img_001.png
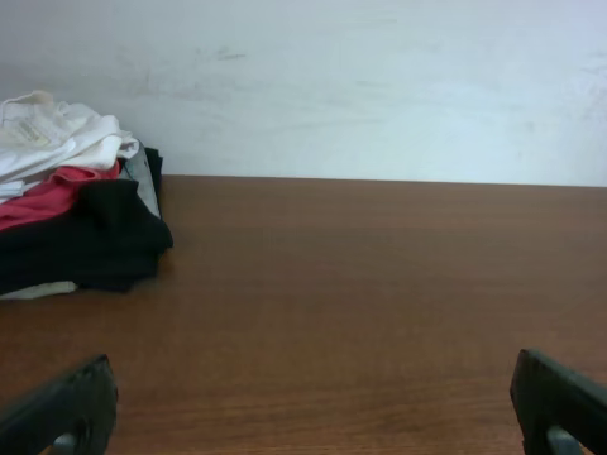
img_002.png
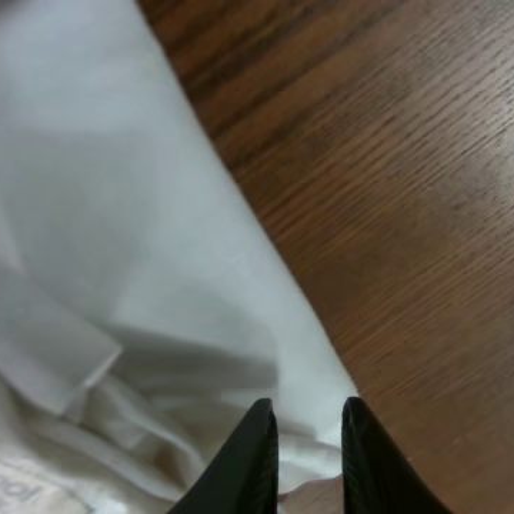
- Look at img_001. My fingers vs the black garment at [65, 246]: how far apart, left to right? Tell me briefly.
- I'd say 22.7 cm left.
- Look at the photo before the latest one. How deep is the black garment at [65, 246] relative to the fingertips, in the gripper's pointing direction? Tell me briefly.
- 25.0 cm forward.
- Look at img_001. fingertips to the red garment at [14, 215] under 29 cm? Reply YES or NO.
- NO
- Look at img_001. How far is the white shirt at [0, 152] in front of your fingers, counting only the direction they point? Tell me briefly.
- Looks like 29.6 cm.
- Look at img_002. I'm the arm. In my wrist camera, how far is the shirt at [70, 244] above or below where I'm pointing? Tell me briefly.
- Offset is 2.4 cm up.
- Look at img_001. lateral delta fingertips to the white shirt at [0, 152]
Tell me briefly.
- For the white shirt at [0, 152]: 29.3 cm left.
